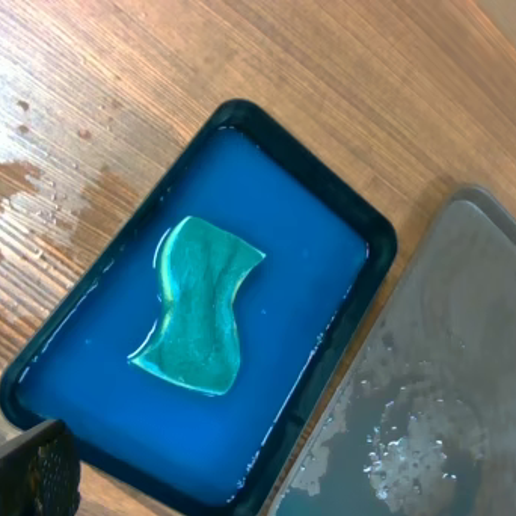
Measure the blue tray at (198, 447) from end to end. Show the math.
Real size ≈ 28.0 cm
Edge pixels: (108, 471), (342, 181)
Apparent size = √((342 - 108)² + (471 - 181)²) = 373 px
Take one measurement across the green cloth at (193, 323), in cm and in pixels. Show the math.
Real size ≈ 11.6 cm
Edge pixels: (178, 384), (218, 230)
Apparent size = √((218 - 178)² + (384 - 230)²) = 159 px
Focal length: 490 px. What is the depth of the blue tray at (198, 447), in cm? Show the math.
Depth = focal length · real size / apparent size = 490 · 28.0 / 373 = 36.8 cm
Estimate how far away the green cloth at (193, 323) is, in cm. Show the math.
Depth = focal length · real size / apparent size = 490 · 11.6 / 159 = 35.7 cm
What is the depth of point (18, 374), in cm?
30.9
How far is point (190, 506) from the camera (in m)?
0.350
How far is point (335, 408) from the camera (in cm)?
41.3
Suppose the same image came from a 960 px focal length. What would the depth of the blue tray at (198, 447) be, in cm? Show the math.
Depth = focal length · real size / apparent size = 960 · 28.0 / 373 = 72.1 cm
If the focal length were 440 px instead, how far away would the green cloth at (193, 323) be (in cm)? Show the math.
Depth = focal length · real size / apparent size = 440 · 11.6 / 159 = 32.1 cm
